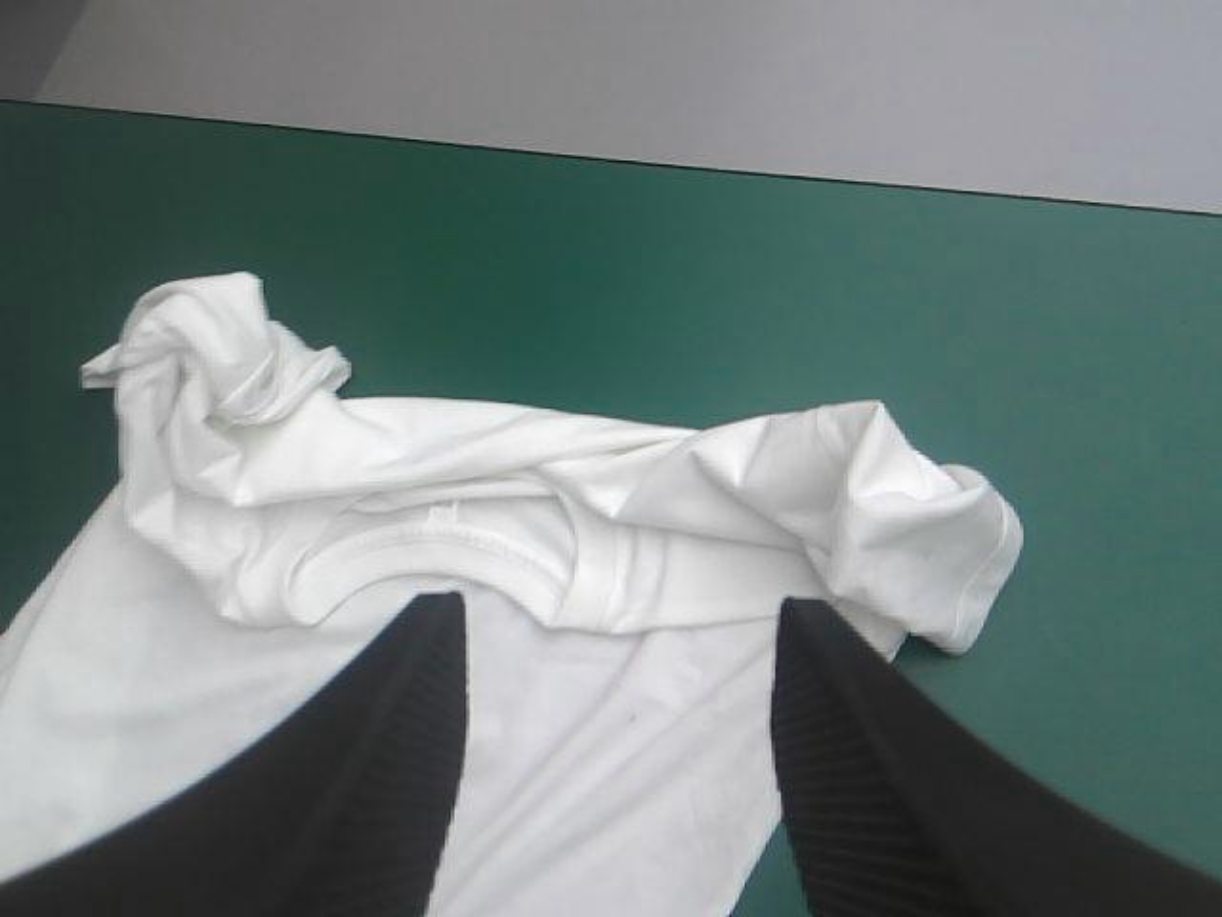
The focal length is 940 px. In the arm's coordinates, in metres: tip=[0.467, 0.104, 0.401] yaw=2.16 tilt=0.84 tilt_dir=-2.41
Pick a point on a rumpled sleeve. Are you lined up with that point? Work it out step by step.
Rumpled sleeve: pixel (898, 518)
Going straight down, the gripper lands at: (725, 825)
Error right in the picture: about 0.073 m
Error up in the picture: about 0.103 m
Picture right, in the arm's axes = (cos(yaw), sin(yaw)) = (cos(2.16), sin(2.16)) = (-0.556, 0.831)
Picture up, in the arm's axes = (-sin(yaw), cos(yaw)) = (-0.831, -0.556)
Move = error right * picture right + error up * picture up = 0.073 * (-0.556, 0.831) + 0.103 * (-0.831, -0.556) = (-0.126, 0.003) m
New position = tip + move = (0.467, 0.104) + (-0.126, 0.003) = (0.341, 0.107) m
Distance to move = sqrt((-0.126)^2 + 0.003^2) = 0.126 m
Lined up (within 0.02 m)? 0.126 >= 0.02, so no
